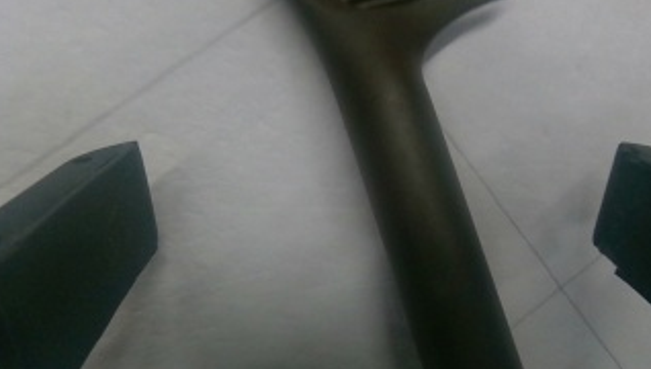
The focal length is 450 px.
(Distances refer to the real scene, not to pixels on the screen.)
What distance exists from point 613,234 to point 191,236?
85 mm

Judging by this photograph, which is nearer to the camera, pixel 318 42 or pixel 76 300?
pixel 76 300

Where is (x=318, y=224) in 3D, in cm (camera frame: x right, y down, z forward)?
(-0.1, 0.9, 10.0)

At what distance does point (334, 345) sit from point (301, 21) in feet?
0.24

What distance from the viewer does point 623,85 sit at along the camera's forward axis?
0.337 ft

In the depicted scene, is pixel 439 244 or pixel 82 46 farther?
pixel 82 46

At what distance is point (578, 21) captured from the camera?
104mm

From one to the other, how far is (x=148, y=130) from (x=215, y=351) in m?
0.05

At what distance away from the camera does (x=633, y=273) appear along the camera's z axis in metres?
0.07

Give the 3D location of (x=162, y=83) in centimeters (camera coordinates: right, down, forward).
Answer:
(-3.7, -2.3, 10.3)

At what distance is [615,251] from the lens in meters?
0.08

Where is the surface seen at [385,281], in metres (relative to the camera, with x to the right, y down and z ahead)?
(0.014, 0.022, 0.099)

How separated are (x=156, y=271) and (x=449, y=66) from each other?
0.08 meters

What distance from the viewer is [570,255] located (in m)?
0.10

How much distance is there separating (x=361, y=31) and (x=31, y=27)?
0.245 ft

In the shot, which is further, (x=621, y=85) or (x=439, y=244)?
(x=621, y=85)

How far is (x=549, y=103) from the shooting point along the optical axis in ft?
0.34

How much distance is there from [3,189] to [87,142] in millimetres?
21

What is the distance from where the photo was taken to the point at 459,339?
7.5 cm

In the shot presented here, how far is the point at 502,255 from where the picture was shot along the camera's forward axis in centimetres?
9.9

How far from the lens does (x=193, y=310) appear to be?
98 millimetres
